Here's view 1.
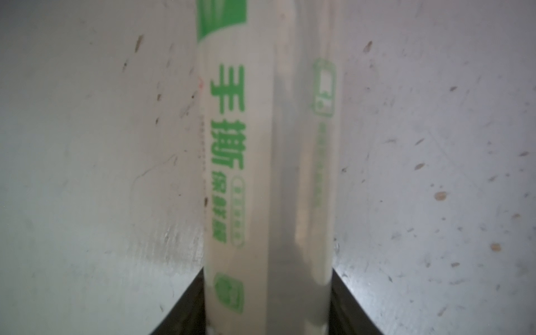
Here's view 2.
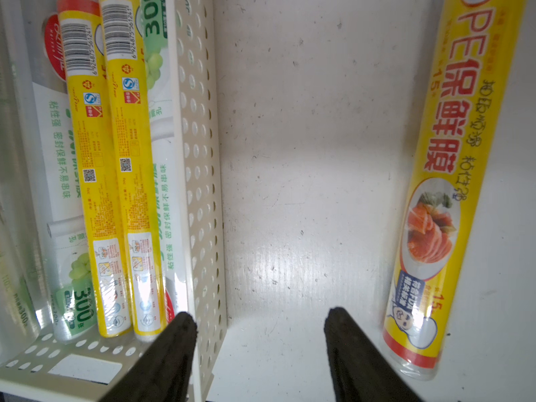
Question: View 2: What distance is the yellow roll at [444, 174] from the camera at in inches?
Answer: ~6.2 inches

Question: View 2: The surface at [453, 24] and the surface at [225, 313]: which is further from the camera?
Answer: the surface at [225, 313]

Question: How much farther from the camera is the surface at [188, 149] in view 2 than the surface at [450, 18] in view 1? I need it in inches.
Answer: 2.0 inches

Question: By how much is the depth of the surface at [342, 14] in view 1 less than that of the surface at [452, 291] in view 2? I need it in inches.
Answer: 3.2 inches

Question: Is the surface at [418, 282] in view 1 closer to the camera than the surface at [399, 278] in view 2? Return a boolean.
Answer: true

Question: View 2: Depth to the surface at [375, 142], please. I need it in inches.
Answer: ~7.6 inches

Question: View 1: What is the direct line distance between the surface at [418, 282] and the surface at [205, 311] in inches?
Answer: ~4.6 inches

